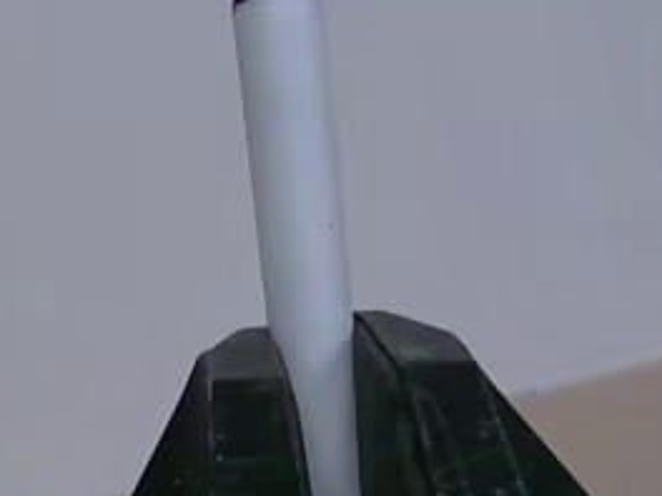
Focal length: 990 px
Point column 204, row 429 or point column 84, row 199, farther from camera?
point column 84, row 199
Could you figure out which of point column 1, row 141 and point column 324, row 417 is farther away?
point column 1, row 141
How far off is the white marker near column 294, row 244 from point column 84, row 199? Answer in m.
0.439
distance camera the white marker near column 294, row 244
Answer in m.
0.092
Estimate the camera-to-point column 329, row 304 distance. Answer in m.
0.091
